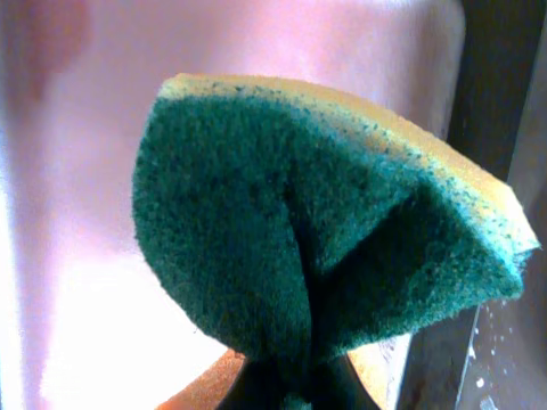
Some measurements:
**Question:** Along the optical axis, what's the offset from the sponge @ (311, 228) to the point at (494, 73), in millimetres?
**Answer:** 75mm

**Question:** Estimate how far from the lens the point at (312, 172) is. (in millimetres)
**Answer:** 64mm

**Question:** The point at (163, 204) — depth, in millimetres?
**Answer:** 70mm

**Question:** Compute the depth of the point at (528, 181) in camera coordinates. (in millimetres)
**Answer:** 160mm

**Question:** Distance of the point at (349, 156) from camera < 130mm? Yes or no?
**Answer:** yes

**Question:** Does the point at (233, 112) fall at a range of less than 90mm from the camera? Yes or no?
**Answer:** yes

**Question:** What's the camera's distance to the point at (505, 44), in millimetres?
**Answer:** 142mm

